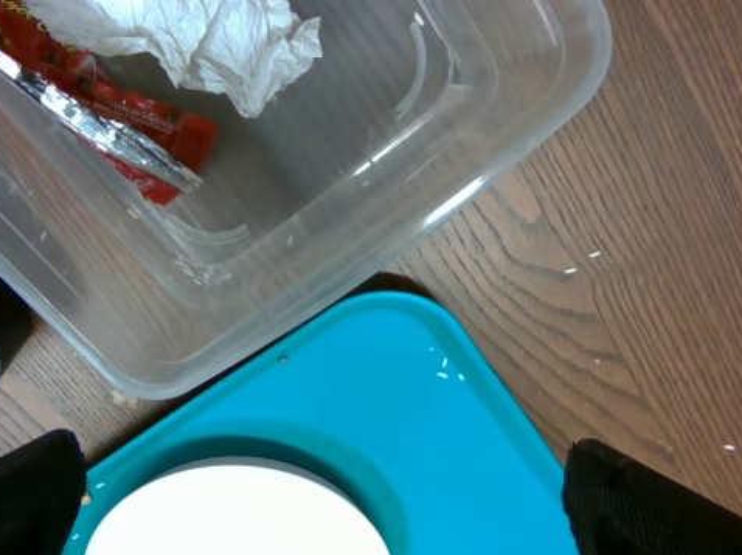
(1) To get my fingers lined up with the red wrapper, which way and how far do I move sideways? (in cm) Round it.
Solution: left by 7 cm
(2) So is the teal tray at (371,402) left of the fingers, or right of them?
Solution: right
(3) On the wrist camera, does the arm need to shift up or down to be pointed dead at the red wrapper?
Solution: up
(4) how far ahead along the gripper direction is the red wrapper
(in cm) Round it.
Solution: 15 cm
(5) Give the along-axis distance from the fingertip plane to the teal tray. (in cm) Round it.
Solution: 16 cm
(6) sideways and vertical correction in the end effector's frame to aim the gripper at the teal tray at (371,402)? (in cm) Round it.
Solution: right by 3 cm and down by 12 cm
